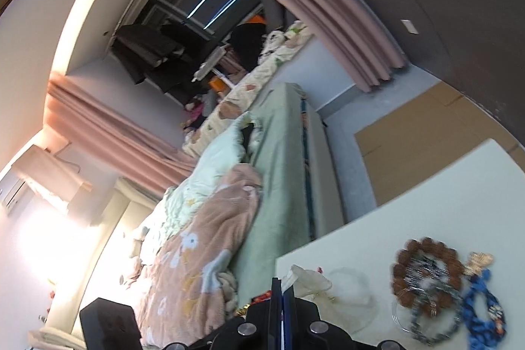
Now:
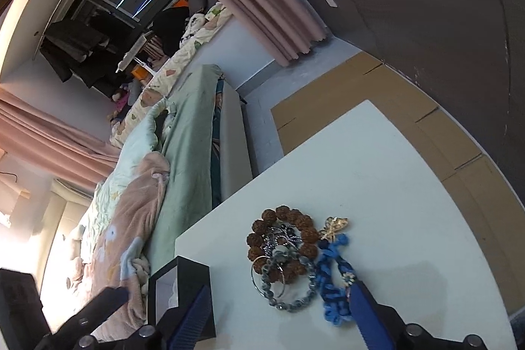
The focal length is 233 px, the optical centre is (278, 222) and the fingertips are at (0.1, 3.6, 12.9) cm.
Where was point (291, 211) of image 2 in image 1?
[436, 243]
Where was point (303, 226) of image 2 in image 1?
[450, 259]
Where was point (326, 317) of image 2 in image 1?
[470, 349]
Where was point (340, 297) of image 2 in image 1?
[485, 330]
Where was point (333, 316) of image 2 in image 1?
[479, 348]
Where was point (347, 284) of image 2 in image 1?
[495, 316]
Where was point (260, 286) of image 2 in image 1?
[406, 319]
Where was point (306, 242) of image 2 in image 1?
[453, 275]
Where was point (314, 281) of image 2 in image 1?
[461, 315]
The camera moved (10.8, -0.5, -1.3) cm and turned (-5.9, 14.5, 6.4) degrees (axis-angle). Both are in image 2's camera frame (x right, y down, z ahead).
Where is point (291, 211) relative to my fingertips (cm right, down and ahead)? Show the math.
In image 1: (436, 243)
Lens distortion: too large to triangulate
Depth ≈ 27.5 cm
Right of the camera = (x − centre x) × depth / focal length = (291 − 278) × 27.5 / 233 = 1.5 cm
Down from the camera = (y − centre y) × depth / focal length = (211 − 222) × 27.5 / 233 = -1.3 cm
From the fingertips = (right, down, depth) − fingertips = (1.5, -1.3, 27.5) − (0.1, 3.6, 12.9) = (1.4, -4.9, 14.6) cm
Between the fingers? no
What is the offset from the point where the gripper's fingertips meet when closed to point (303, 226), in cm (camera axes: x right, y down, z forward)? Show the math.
In image 1: (450, 259)
Lens distortion: too large to triangulate
Depth ≈ 26.0 cm
Right of the camera = (x − centre x) × depth / focal length = (303 − 278) × 26.0 / 233 = 2.8 cm
Down from the camera = (y − centre y) × depth / focal length = (226 − 222) × 26.0 / 233 = 0.4 cm
From the fingertips = (right, down, depth) − fingertips = (2.8, 0.4, 26.0) − (0.1, 3.6, 12.9) = (2.7, -3.2, 13.1) cm
Between the fingers? no
